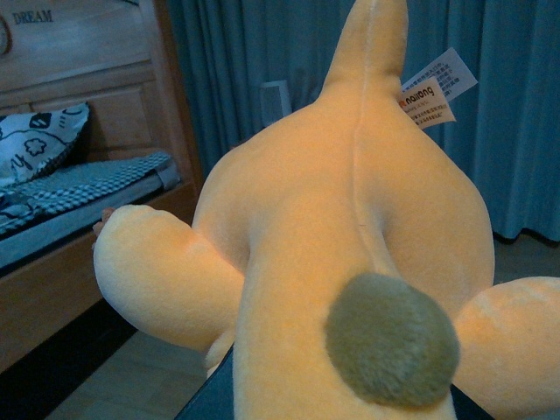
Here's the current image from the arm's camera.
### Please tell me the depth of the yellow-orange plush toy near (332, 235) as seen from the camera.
7.4 centimetres

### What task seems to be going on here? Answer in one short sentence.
A plush toy seems to be getting picked up or moved in a bedroom.

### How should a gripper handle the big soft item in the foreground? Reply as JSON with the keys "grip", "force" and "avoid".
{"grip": "close around a thick part of the stuffed body", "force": "gentle but firm enough to compress the stuffing", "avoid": "pulling on the attached tags"}

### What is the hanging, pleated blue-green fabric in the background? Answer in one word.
Curtain

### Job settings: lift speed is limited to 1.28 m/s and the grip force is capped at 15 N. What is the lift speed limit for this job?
1.28 m/s

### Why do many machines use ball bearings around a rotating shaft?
They reduce friction by letting the parts roll instead of slide against each other.

